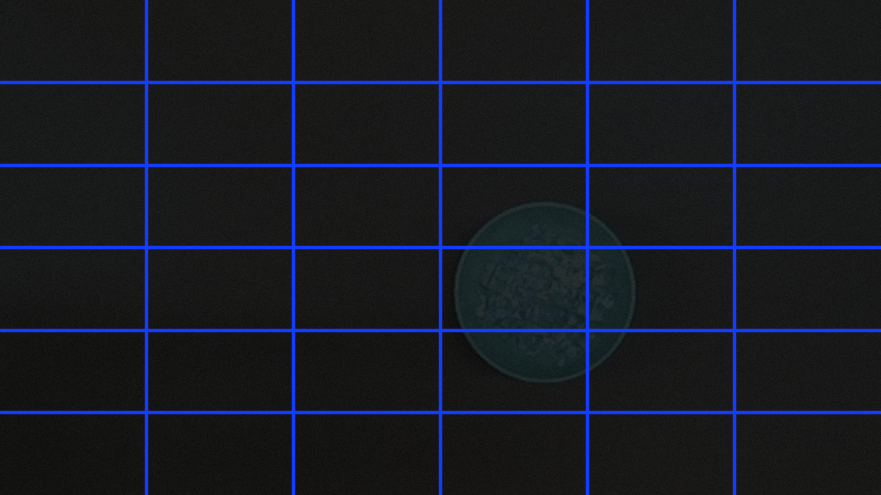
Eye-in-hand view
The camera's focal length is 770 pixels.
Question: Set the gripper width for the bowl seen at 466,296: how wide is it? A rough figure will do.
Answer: 0.14 m

